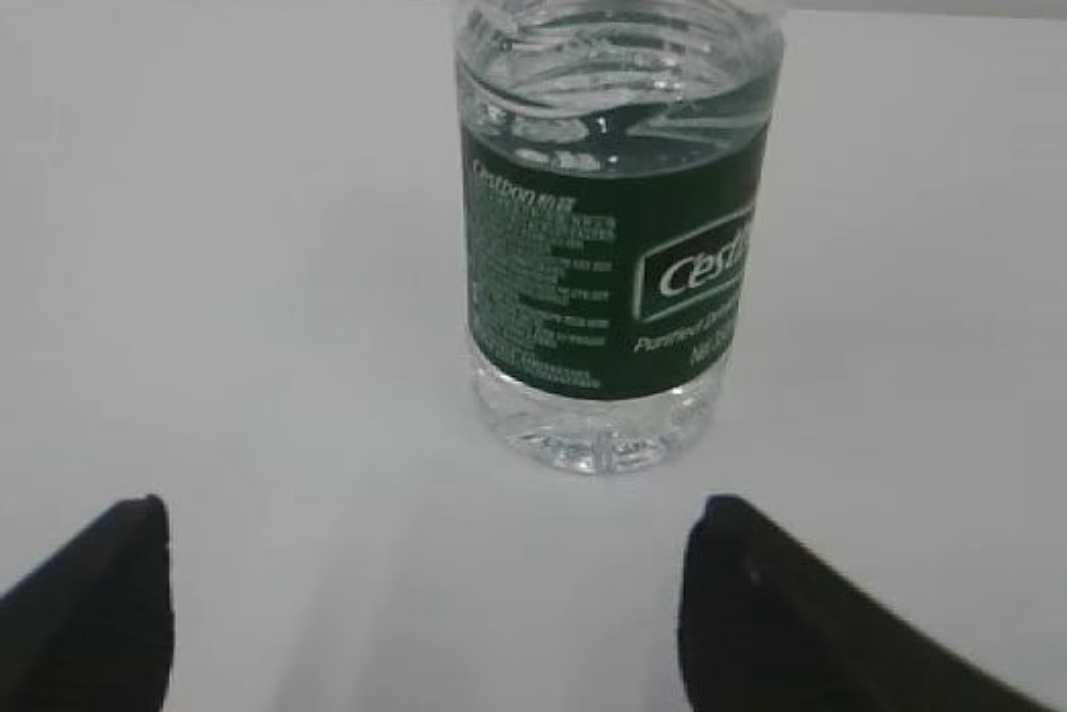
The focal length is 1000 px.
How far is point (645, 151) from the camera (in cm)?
17.2
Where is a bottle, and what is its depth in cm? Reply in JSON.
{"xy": [621, 13], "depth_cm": 16.2}
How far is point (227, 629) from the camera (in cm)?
20.0
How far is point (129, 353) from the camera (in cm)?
26.5
